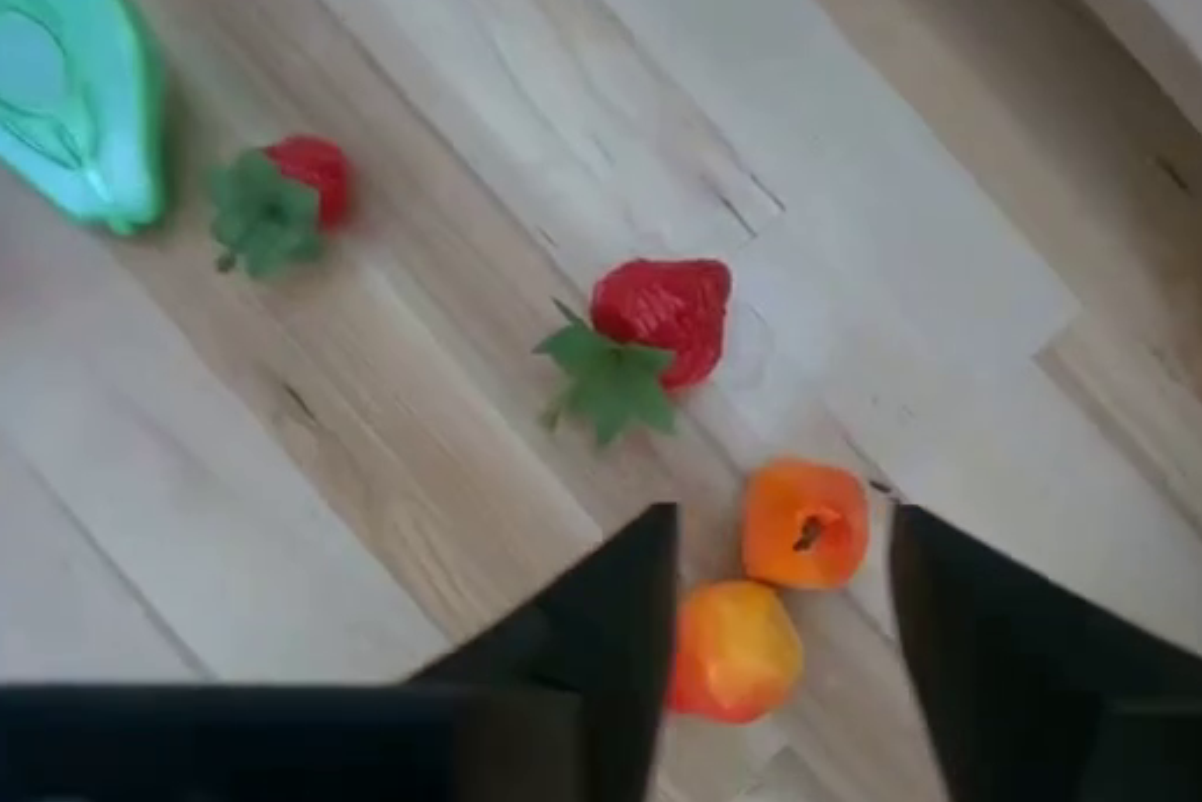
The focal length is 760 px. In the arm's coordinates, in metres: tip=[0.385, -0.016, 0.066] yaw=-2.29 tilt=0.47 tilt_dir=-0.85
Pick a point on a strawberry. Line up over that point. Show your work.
Strawberry: pixel (661, 312)
Where the gripper would land: (743, 521)
Error right in the image ~ -0.019 m
Error up in the image ~ 0.044 m
Image right, in the arm's axes = (cos(yaw), sin(yaw)) = (cos(-2.29), sin(-2.29)) = (-0.659, -0.752)
Image up, in the arm's axes = (-sin(yaw), cos(yaw)) = (0.752, -0.659)
Move = error right * image right + error up * image up = -0.019 * (-0.659, -0.752) + 0.044 * (0.752, -0.659) = (0.046, -0.015) m
Target = tip + move = (0.385, -0.016) + (0.046, -0.015) = (0.431, -0.031) m
Length of the move = sqrt(0.046**2 + (-0.015)**2) = 0.048 m
Lined up already (within 0.02 m)? 0.048 >= 0.02, so no
